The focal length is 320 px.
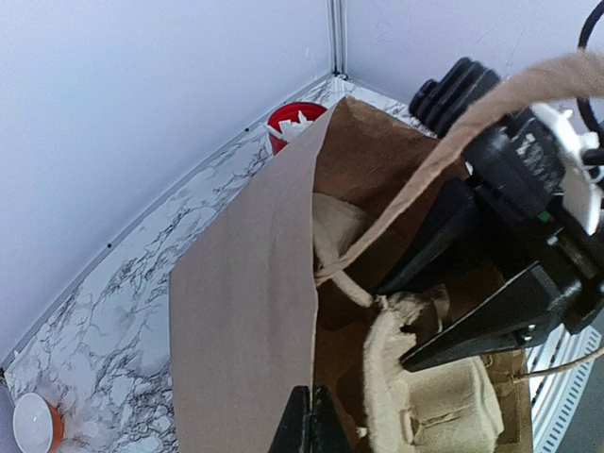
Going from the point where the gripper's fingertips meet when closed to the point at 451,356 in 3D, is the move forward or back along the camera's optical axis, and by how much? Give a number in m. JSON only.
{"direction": "forward", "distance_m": 0.043}

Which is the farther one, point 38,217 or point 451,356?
point 38,217

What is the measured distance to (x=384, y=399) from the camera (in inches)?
5.17

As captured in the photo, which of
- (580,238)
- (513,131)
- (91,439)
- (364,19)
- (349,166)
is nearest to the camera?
(513,131)

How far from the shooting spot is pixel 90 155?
0.465m

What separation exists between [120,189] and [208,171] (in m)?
0.191

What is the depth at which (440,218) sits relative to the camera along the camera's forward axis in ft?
0.504

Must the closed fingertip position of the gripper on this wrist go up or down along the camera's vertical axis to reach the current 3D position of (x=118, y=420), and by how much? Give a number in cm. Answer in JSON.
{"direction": "down", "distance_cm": 24.7}

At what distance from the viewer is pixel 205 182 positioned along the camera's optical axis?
2.071 ft

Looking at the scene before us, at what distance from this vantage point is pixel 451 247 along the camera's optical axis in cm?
16.8

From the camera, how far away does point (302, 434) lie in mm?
66

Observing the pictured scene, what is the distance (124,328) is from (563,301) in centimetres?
58.2

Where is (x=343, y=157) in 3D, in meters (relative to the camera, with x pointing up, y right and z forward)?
(0.039, 0.019, 0.161)

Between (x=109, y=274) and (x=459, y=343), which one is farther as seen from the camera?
(x=109, y=274)

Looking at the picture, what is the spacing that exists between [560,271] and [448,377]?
84 millimetres

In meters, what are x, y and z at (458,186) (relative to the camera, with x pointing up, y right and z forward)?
(0.024, 0.077, 0.150)

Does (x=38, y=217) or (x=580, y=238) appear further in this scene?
(x=38, y=217)

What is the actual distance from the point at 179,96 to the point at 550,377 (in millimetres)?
813

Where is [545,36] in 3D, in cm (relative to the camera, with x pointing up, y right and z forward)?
(37.1, 45.0, 40.5)

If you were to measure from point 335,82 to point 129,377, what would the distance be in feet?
2.682

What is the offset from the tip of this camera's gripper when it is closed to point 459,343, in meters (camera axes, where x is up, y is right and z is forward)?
(0.004, 0.067, 0.033)

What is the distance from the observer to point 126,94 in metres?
0.460

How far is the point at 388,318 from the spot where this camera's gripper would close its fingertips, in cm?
7.0

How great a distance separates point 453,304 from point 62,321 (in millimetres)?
666

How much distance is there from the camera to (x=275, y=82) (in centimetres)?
71.3

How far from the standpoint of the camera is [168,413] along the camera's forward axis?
394mm

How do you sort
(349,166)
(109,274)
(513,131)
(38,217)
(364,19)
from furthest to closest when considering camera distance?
1. (364,19)
2. (109,274)
3. (38,217)
4. (349,166)
5. (513,131)
